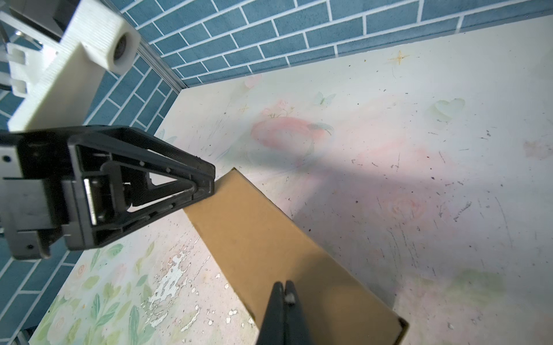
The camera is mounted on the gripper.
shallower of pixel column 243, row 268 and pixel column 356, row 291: Pixel column 356, row 291
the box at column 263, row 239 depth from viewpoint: 13.2 cm
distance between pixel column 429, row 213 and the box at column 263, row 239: 21.5 cm
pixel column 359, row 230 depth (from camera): 25.5 cm
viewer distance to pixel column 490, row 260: 19.4 cm
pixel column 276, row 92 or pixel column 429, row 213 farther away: Pixel column 276, row 92
